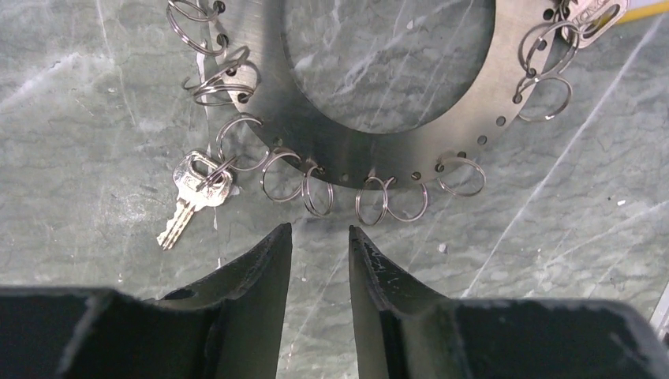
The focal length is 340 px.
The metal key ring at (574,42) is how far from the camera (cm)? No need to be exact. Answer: approx. 15 centimetres
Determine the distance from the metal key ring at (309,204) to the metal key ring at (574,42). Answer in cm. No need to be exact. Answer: approx. 14 centimetres
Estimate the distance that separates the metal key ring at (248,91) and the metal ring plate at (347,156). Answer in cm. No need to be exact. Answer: approx. 5 centimetres
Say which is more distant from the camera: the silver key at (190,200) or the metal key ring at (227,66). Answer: the silver key
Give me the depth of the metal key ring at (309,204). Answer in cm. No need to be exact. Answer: approx. 16 centimetres
